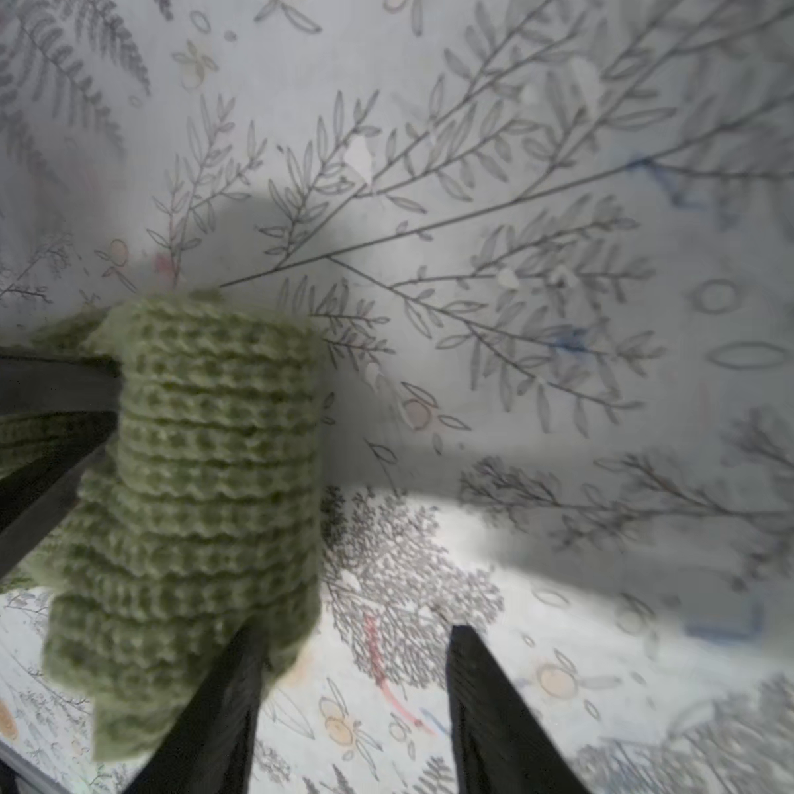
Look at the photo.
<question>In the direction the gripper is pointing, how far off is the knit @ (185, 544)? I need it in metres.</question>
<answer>0.009 m</answer>
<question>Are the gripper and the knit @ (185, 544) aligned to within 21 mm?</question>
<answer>no</answer>
